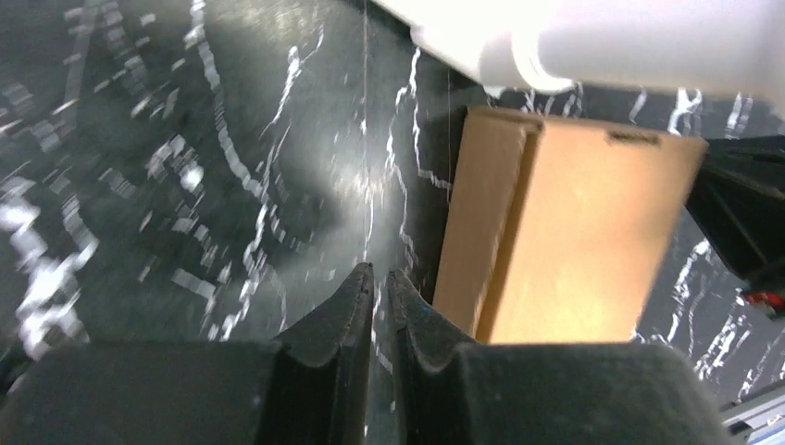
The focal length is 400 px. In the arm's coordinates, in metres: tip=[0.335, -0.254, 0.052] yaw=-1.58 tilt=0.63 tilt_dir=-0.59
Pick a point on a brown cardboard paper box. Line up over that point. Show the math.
Brown cardboard paper box: pixel (570, 190)
Spot straight below the gripper: (348, 237)
Offset right in the image ~ 0.072 m
Offset up in the image ~ 0.029 m
Image right, in the arm's axes = (cos(yaw), sin(yaw)) = (cos(-1.58), sin(-1.58)) = (-0.009, -1.000)
Image up, in the arm's axes = (-sin(yaw), cos(yaw)) = (1.000, -0.009)
Move = offset right * image right + offset up * image up = 0.072 * (-0.009, -1.000) + 0.029 * (1.000, -0.009) = (0.028, -0.072) m
New position = tip + move = (0.335, -0.254) + (0.028, -0.072) = (0.363, -0.326) m
Distance to move = sqrt(0.028**2 + (-0.072)**2) = 0.077 m
Lined up before moving (within 0.02 m)? 0.077 >= 0.02, so no
